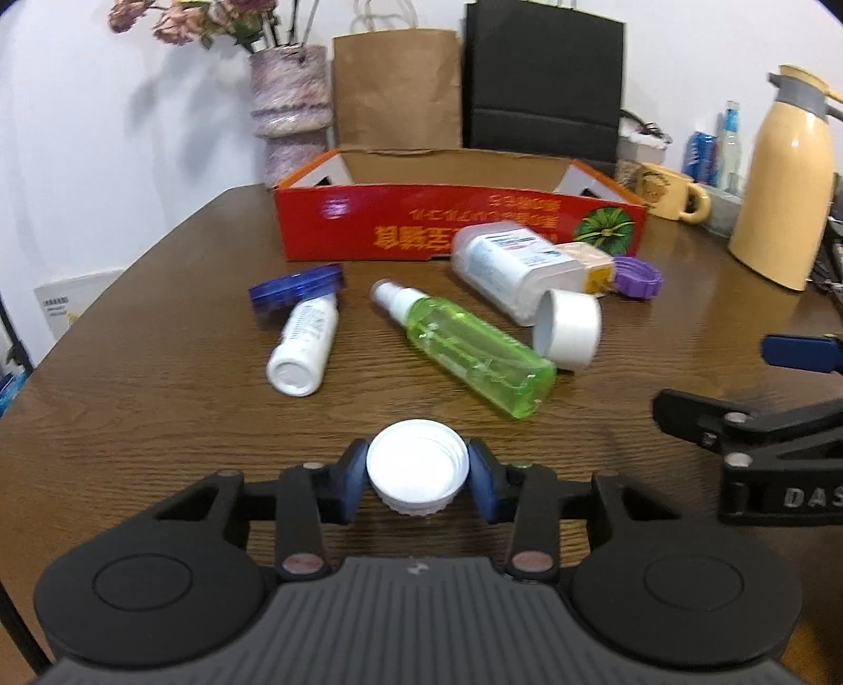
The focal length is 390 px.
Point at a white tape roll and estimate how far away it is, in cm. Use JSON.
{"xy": [569, 330], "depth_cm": 19.2}
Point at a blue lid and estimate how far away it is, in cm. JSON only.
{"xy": [295, 287], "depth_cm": 22.5}
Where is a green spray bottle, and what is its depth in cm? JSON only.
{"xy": [474, 348], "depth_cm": 19.5}
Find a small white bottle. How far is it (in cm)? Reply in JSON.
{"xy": [306, 345], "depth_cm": 19.5}
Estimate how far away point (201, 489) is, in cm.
8.2
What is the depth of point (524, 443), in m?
0.179
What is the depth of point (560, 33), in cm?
42.3
